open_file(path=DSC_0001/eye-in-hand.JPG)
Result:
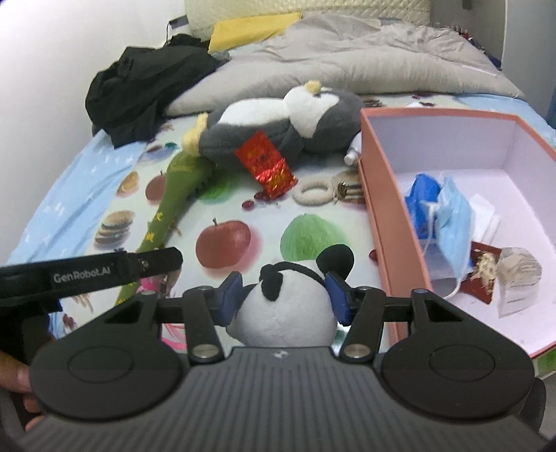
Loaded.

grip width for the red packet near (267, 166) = 5.7 centimeters
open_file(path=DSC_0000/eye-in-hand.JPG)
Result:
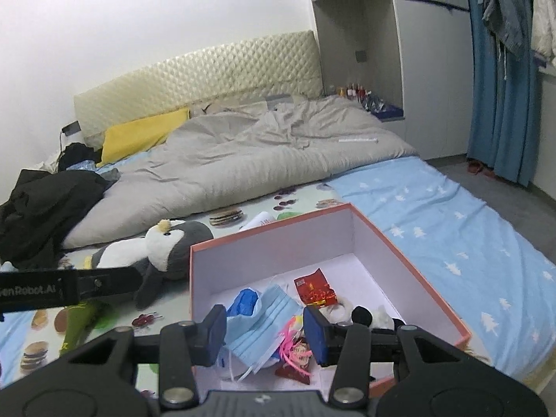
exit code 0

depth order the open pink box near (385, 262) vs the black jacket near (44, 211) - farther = The black jacket
